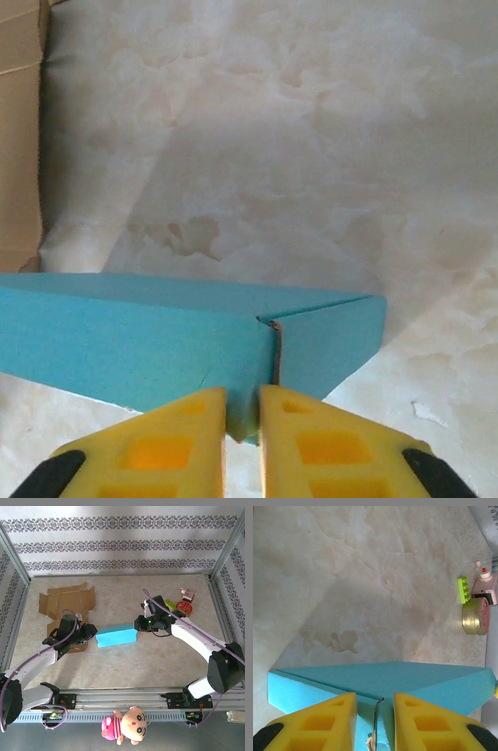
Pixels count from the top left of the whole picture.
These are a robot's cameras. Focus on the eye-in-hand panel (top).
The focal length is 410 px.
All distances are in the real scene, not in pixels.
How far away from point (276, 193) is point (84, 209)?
159mm

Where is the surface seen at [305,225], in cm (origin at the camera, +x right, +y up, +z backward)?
(3.1, 1.3, -22.5)

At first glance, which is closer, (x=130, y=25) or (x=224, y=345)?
(x=224, y=345)

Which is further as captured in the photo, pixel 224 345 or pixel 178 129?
pixel 178 129

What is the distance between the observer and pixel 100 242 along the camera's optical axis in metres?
0.30

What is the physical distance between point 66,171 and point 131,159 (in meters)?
0.07

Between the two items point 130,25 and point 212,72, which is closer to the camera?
point 212,72

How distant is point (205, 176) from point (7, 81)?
221 millimetres

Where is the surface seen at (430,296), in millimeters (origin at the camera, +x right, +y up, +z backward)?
(86, -23, -195)

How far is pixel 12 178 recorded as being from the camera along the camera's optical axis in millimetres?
343

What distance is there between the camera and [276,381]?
0.10 metres

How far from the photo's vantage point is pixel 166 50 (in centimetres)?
27.2

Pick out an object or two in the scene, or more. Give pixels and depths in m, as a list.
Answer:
- paper box (117,331): 0.113 m

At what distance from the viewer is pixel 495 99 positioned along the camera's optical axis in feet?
0.60

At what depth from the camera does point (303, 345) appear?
111mm

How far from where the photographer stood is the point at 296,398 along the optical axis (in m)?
0.08

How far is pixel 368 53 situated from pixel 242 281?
140mm

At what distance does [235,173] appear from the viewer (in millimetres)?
246
